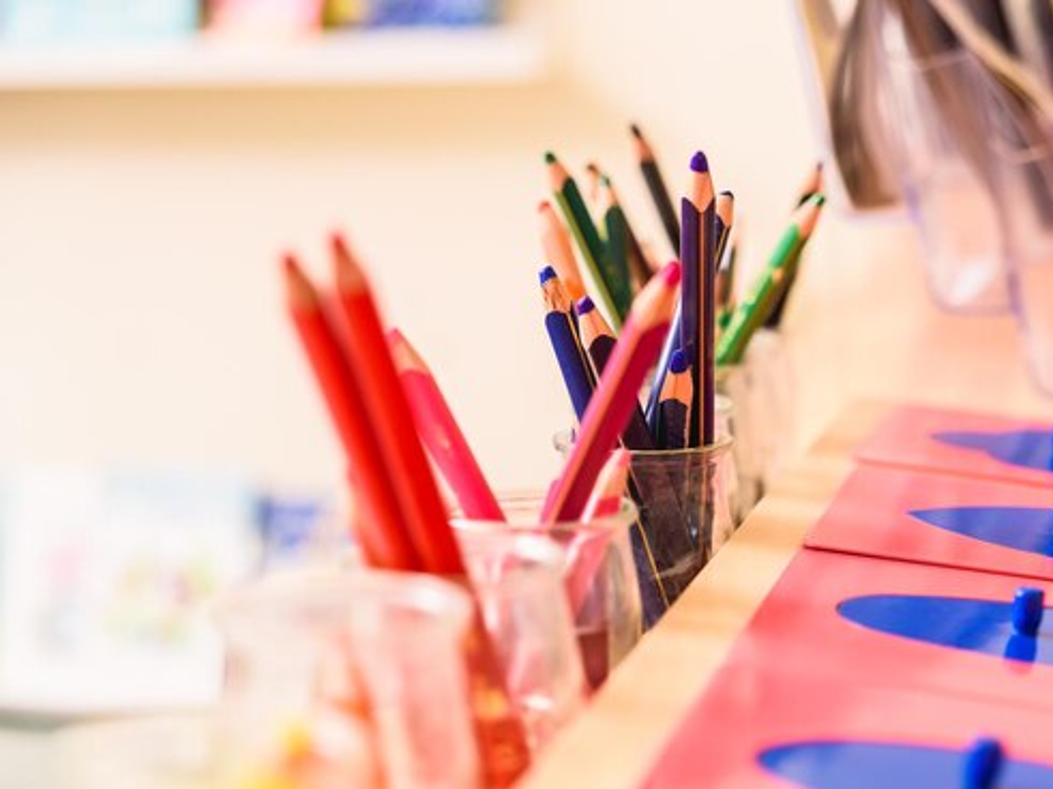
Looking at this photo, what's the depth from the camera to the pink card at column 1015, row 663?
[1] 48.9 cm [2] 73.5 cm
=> 2
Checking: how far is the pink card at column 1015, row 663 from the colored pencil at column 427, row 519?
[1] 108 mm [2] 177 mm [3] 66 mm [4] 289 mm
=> 2
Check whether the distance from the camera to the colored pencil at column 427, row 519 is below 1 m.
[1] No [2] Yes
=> 2
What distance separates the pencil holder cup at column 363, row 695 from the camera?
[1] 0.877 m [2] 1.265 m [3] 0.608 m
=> 3
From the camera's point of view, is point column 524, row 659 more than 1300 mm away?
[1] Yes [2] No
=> 2
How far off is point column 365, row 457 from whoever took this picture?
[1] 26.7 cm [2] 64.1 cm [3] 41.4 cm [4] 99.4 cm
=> 2
